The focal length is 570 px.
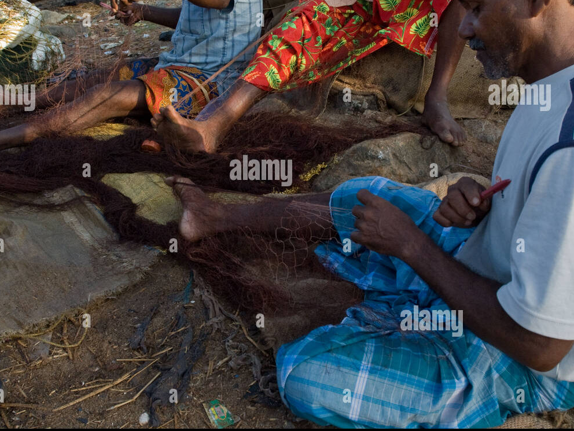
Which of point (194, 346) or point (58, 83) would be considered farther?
point (58, 83)

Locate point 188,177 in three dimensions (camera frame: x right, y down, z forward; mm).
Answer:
(-519, -201, 2973)

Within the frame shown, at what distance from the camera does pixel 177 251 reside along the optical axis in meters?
2.58

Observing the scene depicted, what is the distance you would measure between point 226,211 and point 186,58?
1504 millimetres

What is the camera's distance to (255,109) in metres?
3.64

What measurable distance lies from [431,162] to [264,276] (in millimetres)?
1482

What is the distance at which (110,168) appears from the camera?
121 inches

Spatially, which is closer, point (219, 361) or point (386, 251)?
point (386, 251)

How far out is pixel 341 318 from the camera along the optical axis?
219 centimetres

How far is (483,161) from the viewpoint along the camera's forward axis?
353 cm

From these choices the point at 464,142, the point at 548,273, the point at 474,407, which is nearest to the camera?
the point at 548,273

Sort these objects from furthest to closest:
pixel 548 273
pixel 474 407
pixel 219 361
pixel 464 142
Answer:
1. pixel 464 142
2. pixel 219 361
3. pixel 474 407
4. pixel 548 273

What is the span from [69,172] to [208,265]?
3.51 feet

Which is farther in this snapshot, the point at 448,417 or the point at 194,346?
the point at 194,346

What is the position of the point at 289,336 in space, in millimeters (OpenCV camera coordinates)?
(7, 455, 2168)

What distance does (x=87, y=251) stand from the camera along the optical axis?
8.56 feet

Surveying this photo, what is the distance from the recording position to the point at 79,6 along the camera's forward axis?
7.18 meters

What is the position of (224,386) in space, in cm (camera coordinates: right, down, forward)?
(-23, 62, 208)

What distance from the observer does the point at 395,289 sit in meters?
2.20

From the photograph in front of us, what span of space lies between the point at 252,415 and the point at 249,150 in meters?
1.52

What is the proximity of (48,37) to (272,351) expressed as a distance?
12.1 ft

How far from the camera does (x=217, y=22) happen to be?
3568mm

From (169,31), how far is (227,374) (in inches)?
178
